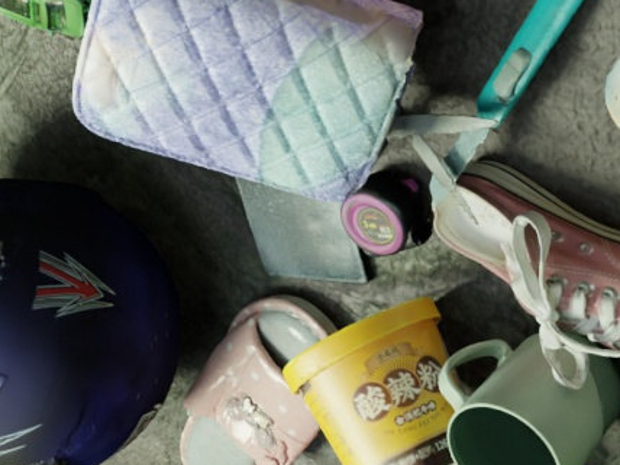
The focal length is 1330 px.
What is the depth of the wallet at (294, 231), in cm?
98.8
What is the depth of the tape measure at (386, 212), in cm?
92.7
